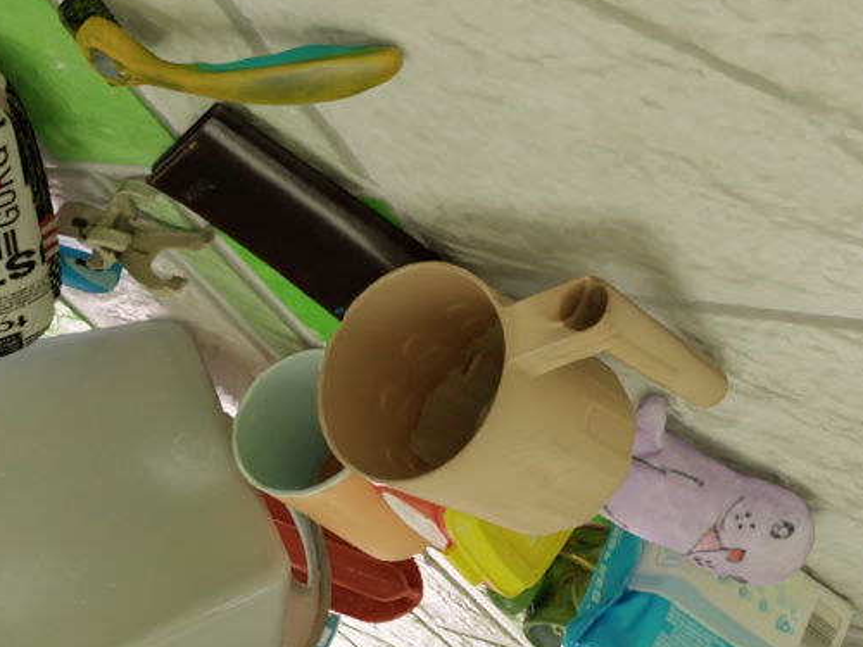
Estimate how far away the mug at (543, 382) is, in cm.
59.6
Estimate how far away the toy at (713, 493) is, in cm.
68.2
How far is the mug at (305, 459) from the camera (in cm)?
80.7
